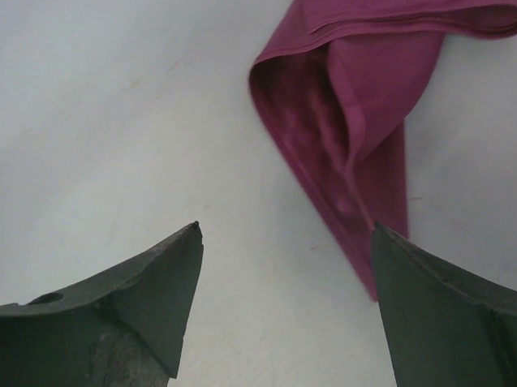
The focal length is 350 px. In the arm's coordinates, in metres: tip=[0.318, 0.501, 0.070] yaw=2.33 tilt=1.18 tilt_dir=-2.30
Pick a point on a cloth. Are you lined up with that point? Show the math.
Cloth: pixel (342, 70)
Going straight down, the gripper lands at: (304, 247)
Offset right in the image ≈ 0.027 m
Offset up in the image ≈ 0.090 m
Image right, in the arm's axes = (cos(yaw), sin(yaw)) = (cos(2.33), sin(2.33)) = (-0.688, 0.725)
Image up, in the arm's axes = (-sin(yaw), cos(yaw)) = (-0.725, -0.688)
Move = offset right · image right + offset up · image up = 0.027 · (-0.688, 0.725) + 0.090 · (-0.725, -0.688) = (-0.084, -0.042) m
New position = tip + move = (0.318, 0.501) + (-0.084, -0.042) = (0.234, 0.459) m
Distance to move = √((-0.084)² + (-0.042)²) = 0.094 m
Lined up (within 0.02 m)? 0.094 ≥ 0.02, so no
